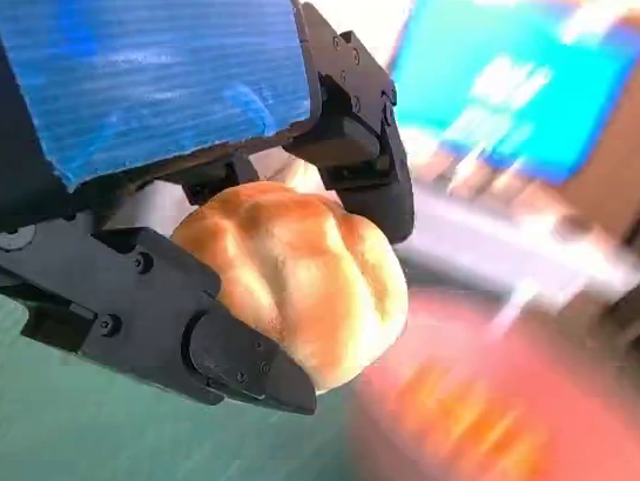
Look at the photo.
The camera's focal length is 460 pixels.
In this photo, of the roll near (301, 279) and the surface at (230, 435), the one closer to the camera is the roll near (301, 279).
Along the camera's viewing axis, the surface at (471, 367) is 35 cm out.
Judging by eye, the surface at (464, 45) is 108 cm from the camera.
Between the surface at (573, 97) and the surface at (121, 382), the one lying at greater depth is the surface at (573, 97).
In this image, the depth of the surface at (125, 468) is roughly 24 cm.
The surface at (471, 367) lies at a distance from the roll near (301, 279) of about 26 cm.
The z-distance from the camera to the surface at (563, 91) is 114 cm.
